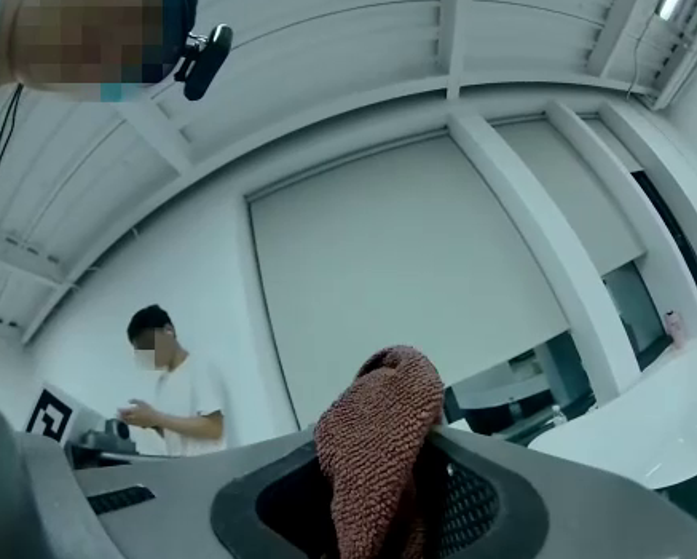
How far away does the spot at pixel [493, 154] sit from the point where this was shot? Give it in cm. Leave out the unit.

127.2

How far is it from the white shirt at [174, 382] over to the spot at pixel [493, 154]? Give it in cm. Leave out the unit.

209.1

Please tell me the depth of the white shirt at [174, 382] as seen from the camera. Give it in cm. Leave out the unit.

89.0

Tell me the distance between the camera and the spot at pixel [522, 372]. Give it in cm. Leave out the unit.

138.6

